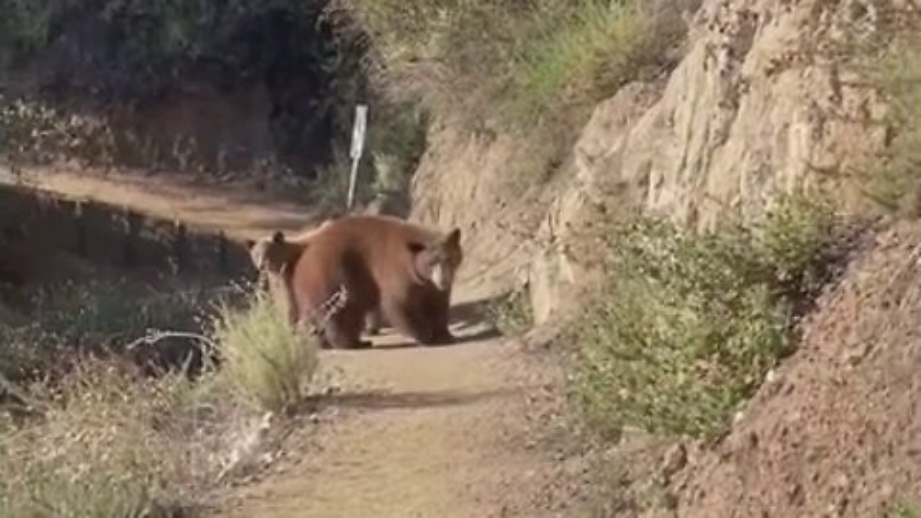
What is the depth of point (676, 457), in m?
9.328
